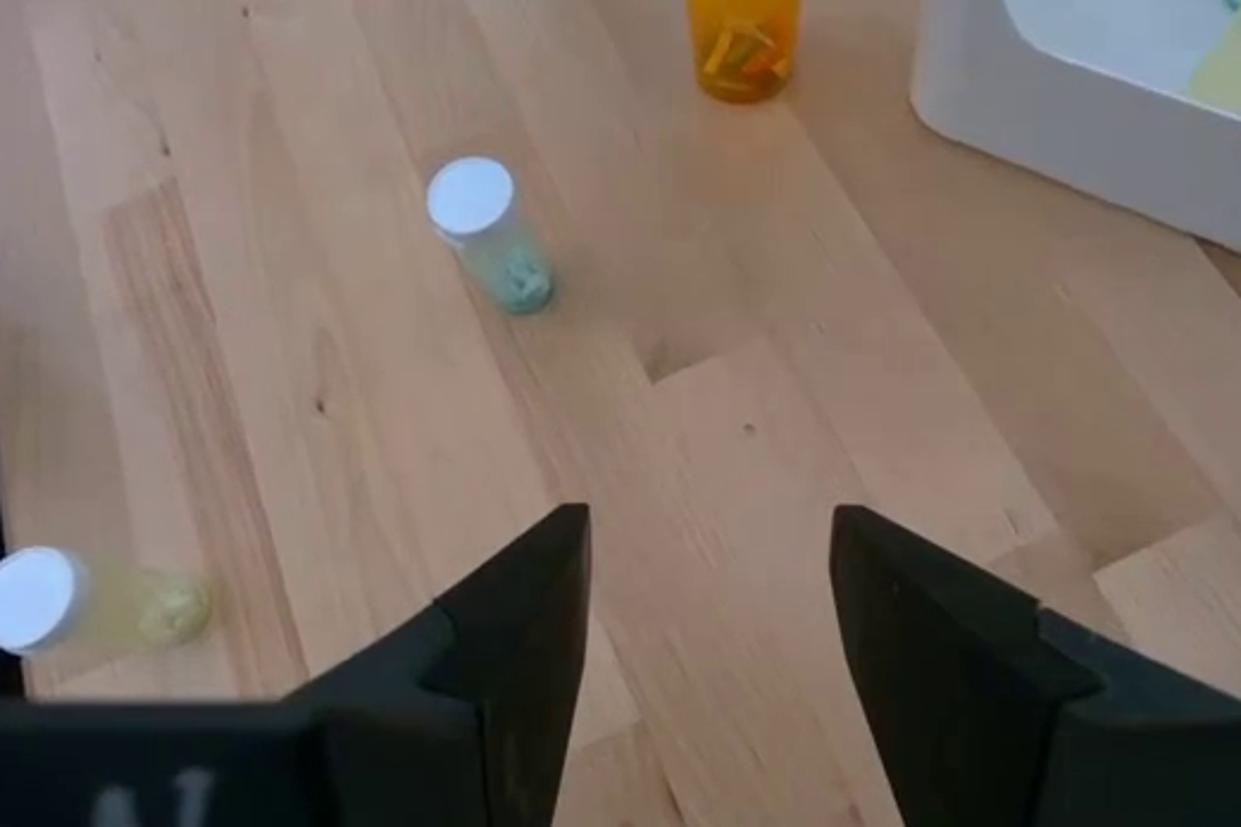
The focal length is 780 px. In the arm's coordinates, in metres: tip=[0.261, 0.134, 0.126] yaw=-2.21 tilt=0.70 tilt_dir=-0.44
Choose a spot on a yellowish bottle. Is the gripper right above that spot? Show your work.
Yellowish bottle: at (765, 13)
Spot straight below the gripper: (758, 605)
Gap right in the image: about 0.012 m
Gap up in the image: about 0.191 m
Image right, in the arm's axes = (cos(yaw), sin(yaw)) = (cos(-2.21), sin(-2.21)) = (-0.597, -0.803)
Image up, in the arm's axes = (-sin(yaw), cos(yaw)) = (0.803, -0.597)
Move = gap right * image right + gap up * image up = 0.012 * (-0.597, -0.803) + 0.191 * (0.803, -0.597) = (0.146, -0.124) m
Target = tip + move = (0.261, 0.134) + (0.146, -0.124) = (0.407, 0.010) m
Distance to move = sqrt(0.146^2 + (-0.124)^2) = 0.192 m
Lined up (within 0.02 m)? 0.192 >= 0.02, so no
